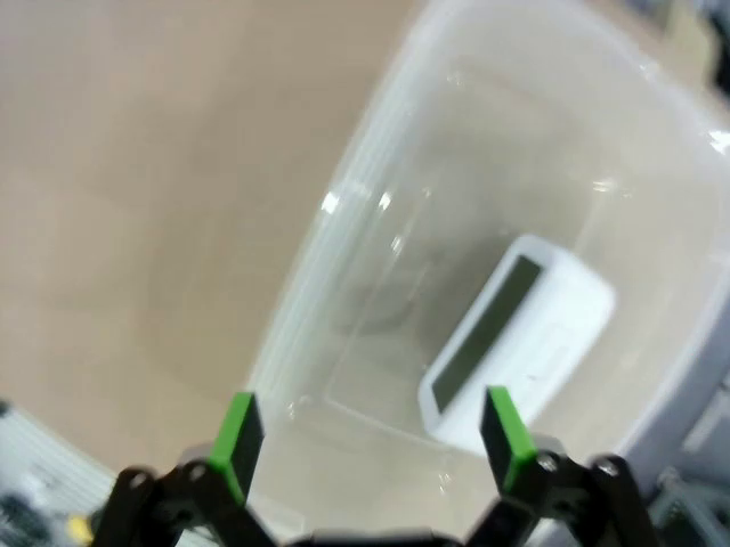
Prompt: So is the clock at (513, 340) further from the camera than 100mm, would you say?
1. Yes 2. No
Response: 1. Yes

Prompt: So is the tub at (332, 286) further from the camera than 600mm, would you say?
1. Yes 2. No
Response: 2. No

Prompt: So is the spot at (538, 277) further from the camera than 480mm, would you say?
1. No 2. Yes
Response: 1. No

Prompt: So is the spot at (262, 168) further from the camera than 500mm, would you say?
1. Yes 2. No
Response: 2. No

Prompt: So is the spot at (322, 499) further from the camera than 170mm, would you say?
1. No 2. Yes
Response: 2. Yes

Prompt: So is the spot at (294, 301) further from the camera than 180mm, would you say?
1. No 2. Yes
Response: 2. Yes

